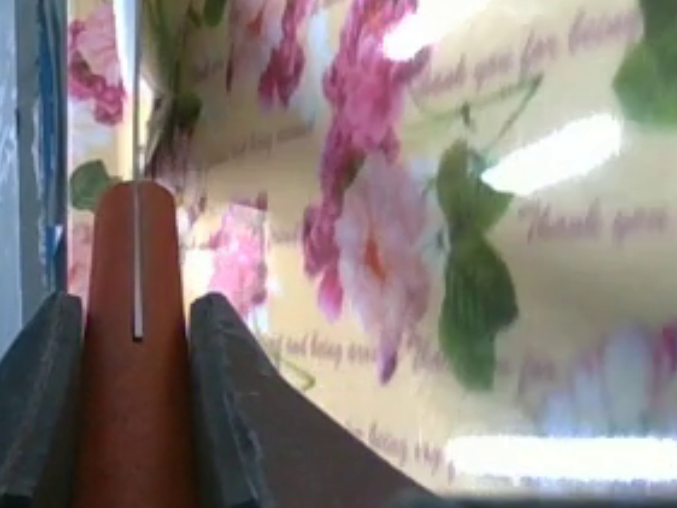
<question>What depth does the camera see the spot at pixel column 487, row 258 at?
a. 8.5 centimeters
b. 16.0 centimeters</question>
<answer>b</answer>
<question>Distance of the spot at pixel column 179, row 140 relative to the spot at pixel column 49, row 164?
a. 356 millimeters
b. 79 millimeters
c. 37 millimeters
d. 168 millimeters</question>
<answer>d</answer>
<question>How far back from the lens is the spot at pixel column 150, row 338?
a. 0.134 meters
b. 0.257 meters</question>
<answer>a</answer>
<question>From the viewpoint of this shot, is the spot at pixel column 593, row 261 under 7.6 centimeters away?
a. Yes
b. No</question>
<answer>b</answer>
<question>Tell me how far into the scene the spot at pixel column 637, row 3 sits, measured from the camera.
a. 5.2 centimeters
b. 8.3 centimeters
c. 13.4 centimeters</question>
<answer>c</answer>
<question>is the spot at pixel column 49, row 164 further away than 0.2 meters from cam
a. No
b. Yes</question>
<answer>b</answer>
